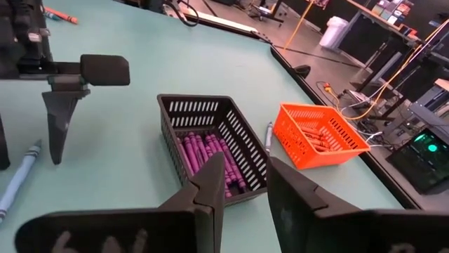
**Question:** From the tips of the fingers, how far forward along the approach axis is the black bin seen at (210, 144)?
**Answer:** Roughly 7.4 inches.

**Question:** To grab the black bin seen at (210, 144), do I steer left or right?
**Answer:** Left.

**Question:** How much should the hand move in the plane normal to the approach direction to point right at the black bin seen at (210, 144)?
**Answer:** 1.3 inches left, 3.0 inches down.

